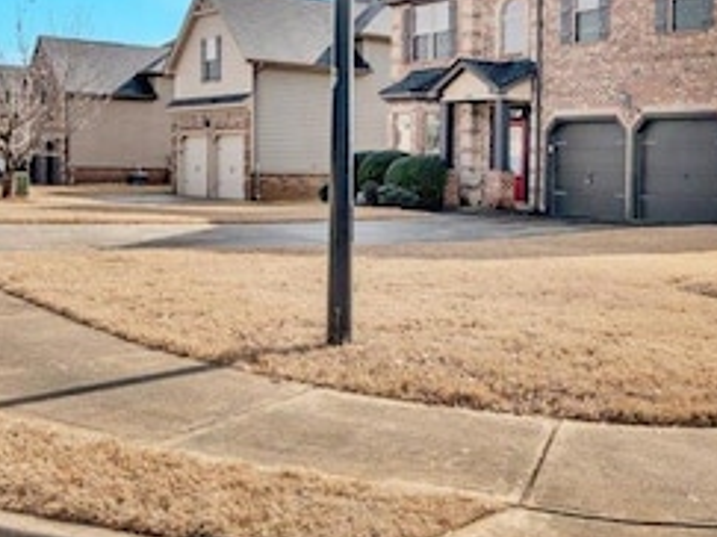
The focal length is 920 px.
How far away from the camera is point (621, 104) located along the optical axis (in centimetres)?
2055

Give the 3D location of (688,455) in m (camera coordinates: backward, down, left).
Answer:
(-4.89, 1.05, -1.83)

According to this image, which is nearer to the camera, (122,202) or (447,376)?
(447,376)

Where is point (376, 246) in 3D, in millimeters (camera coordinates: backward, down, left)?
(-15122, -372, -357)

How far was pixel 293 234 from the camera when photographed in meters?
17.8

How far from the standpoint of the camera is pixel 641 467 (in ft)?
15.6

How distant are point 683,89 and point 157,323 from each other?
46.6ft

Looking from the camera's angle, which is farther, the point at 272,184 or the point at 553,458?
the point at 272,184

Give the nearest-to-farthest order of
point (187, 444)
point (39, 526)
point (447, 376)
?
point (39, 526) < point (187, 444) < point (447, 376)

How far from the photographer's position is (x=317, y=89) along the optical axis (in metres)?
34.6

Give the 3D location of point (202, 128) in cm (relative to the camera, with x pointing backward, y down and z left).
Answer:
(-3717, -541, 559)

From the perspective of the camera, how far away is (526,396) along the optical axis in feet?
19.6

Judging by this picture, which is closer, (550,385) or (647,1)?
(550,385)

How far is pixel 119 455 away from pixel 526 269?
7273mm

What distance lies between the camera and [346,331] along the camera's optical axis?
24.7ft

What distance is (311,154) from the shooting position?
114 feet

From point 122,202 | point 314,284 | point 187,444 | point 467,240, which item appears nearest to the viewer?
point 187,444

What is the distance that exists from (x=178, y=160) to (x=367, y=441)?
34980 mm

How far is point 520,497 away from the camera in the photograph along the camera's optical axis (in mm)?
4391

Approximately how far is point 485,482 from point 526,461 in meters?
0.39

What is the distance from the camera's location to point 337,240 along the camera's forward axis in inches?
292

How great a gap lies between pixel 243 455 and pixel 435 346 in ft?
8.08

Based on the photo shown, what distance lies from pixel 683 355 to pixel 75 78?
42.6 metres
